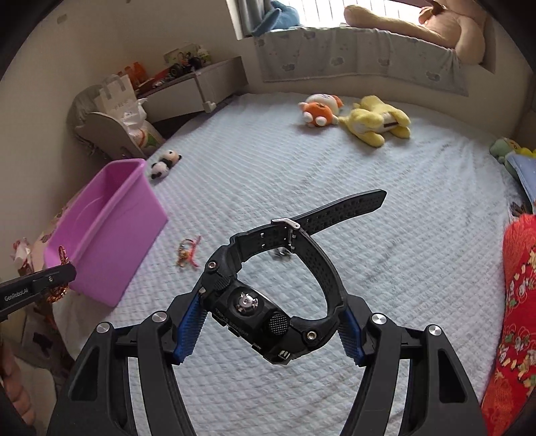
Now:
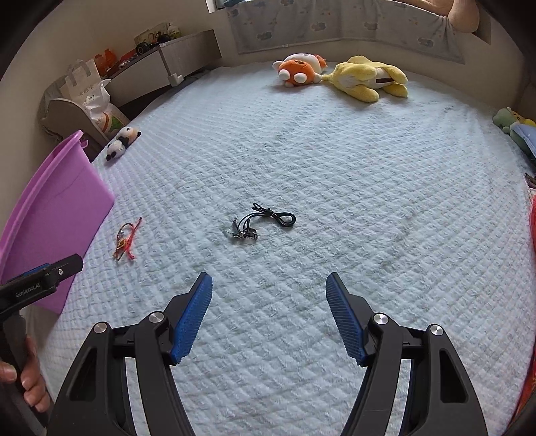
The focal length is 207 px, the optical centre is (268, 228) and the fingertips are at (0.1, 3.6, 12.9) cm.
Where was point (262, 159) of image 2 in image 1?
[292, 199]
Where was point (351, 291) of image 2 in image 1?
[350, 292]
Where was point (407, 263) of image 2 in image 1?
[385, 277]
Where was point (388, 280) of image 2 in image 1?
[371, 287]
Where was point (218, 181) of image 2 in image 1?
[261, 214]
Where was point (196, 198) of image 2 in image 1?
[245, 226]
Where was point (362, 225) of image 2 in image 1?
[358, 251]
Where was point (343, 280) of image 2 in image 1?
[343, 285]
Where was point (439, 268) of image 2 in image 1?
[408, 282]
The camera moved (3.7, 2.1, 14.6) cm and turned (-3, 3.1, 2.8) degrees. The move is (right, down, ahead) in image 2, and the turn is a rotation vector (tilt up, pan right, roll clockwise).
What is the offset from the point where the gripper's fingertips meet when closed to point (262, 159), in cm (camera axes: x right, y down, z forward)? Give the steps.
In image 1: (292, 199)
Lens distortion: too large to triangulate
Depth ≈ 33.4 cm
Right of the camera ≈ -1.2 cm
Down from the camera ≈ -11.7 cm
From the fingertips = (right, down, depth) - fingertips = (-1.2, -11.7, 33.4) - (0.1, 3.6, 12.9) = (-1.3, -15.3, 20.5) cm
Would closing now pinch that exact spot? no
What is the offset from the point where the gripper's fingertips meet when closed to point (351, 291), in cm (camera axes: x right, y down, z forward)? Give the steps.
In image 1: (350, 292)
Lens distortion: too large to triangulate
Depth ≈ 20.2 cm
Right of the camera ≈ 8.9 cm
Down from the camera ≈ 6.8 cm
From the fingertips = (right, down, depth) - fingertips = (8.9, 6.8, 20.2) - (0.1, 3.6, 12.9) = (8.8, 3.2, 7.3) cm
Would closing now pinch that exact spot? no
